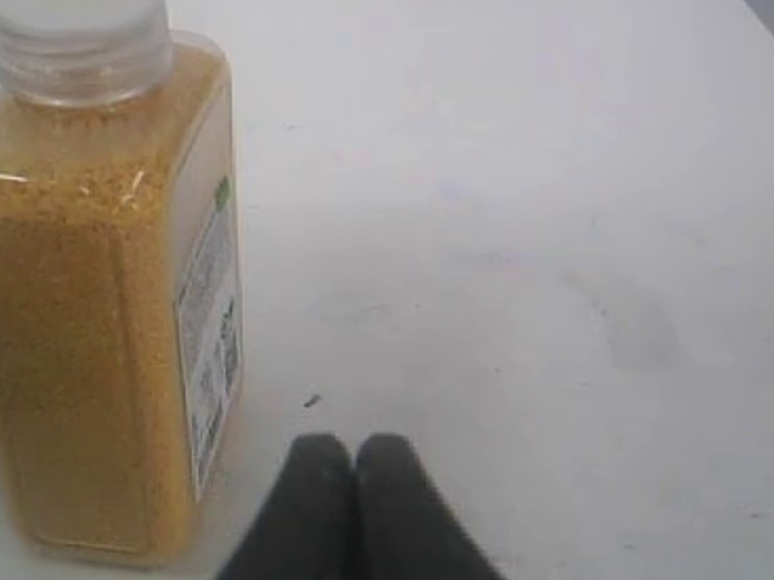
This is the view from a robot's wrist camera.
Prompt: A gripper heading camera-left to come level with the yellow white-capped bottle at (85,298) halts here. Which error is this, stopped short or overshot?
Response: stopped short

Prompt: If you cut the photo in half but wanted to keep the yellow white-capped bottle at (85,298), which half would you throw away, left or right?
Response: right

